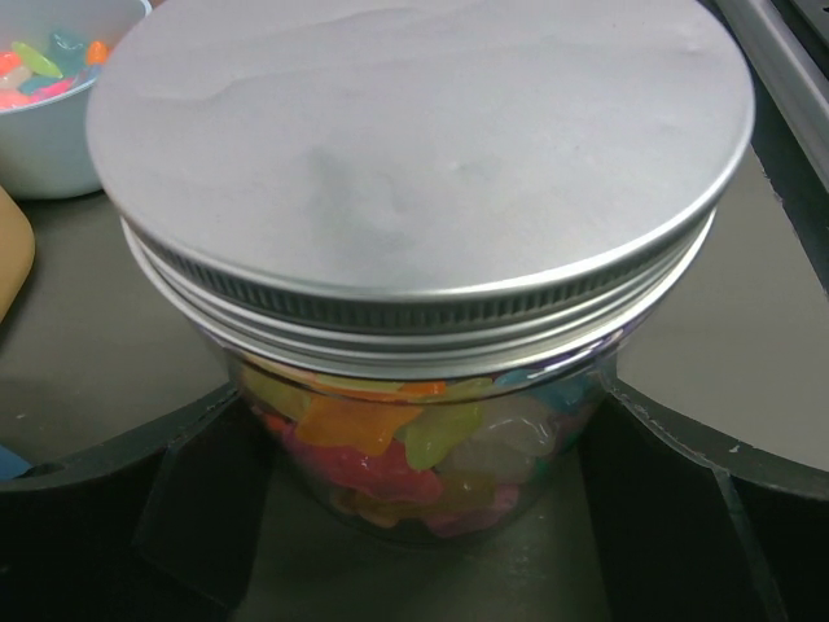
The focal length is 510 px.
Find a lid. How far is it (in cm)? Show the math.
Location: (360, 167)
Opposite edges: (99, 170), (733, 170)
Size in pixels = 733 − 99 = 634 px
Actual size ≈ 7.1 cm
Distance from the camera = focal length × actual size / size in pixels = 510 × 7.1 / 634 = 5.7 cm
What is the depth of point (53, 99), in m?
0.172
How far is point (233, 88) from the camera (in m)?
0.066
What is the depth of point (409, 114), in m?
0.063
